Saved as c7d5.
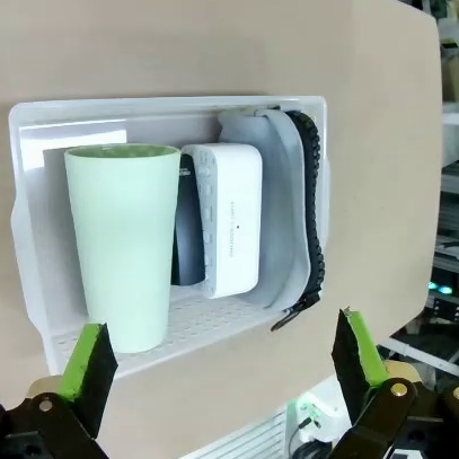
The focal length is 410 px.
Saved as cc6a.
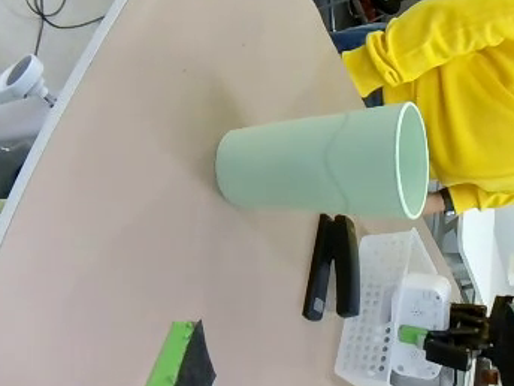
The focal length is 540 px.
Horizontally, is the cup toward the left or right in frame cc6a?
right

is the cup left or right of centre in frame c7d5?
left

